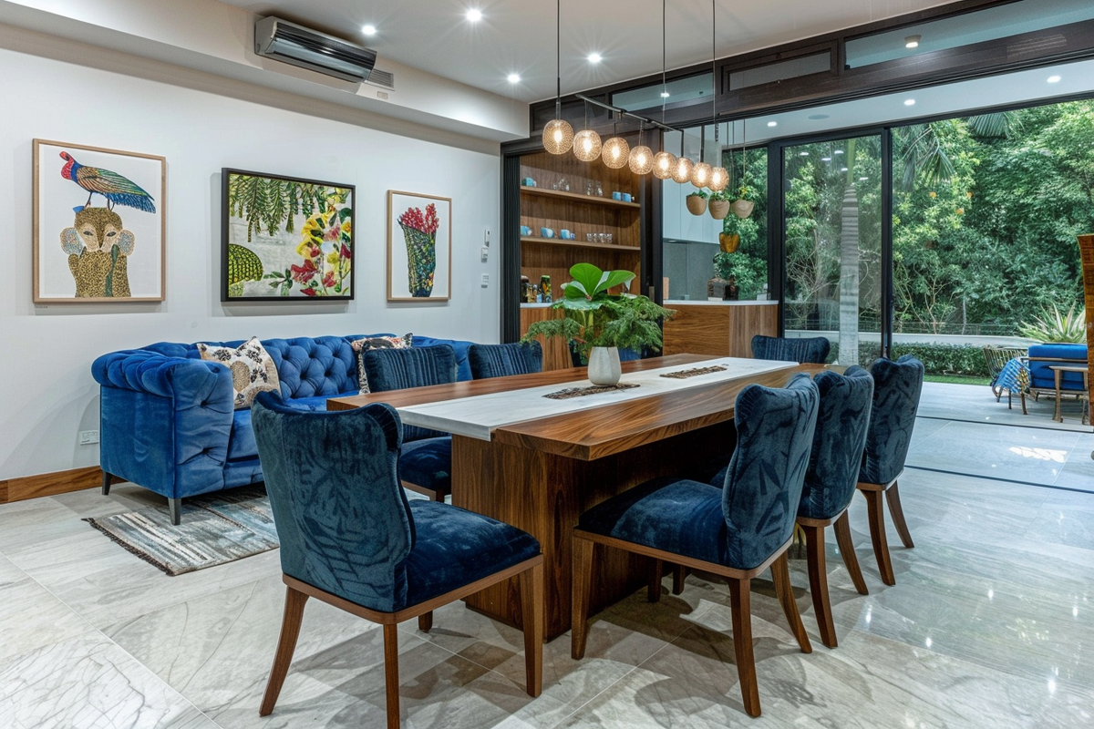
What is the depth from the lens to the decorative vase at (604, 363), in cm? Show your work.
Edge pixels: (604, 346), (604, 386)
True size parallel to the image plane ≈ 15.8 cm
Size in pixels = 386 − 346 = 40 px
Focal length ≈ 710 px
Distance = focal length × true size ÷ size in pixels = 710 × 15.8 ÷ 40 = 280.4 cm
